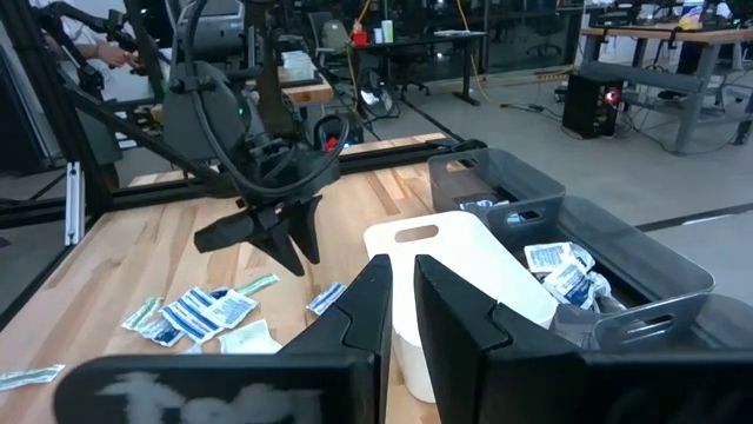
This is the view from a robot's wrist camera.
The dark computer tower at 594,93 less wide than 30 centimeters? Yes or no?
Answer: No.
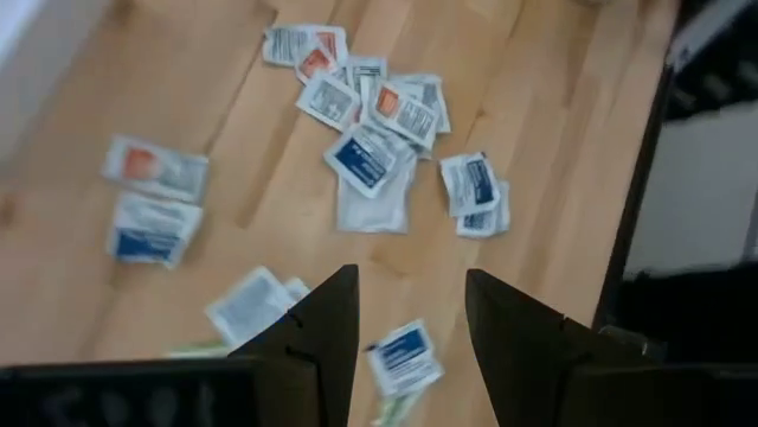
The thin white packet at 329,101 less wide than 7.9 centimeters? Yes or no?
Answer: Yes.
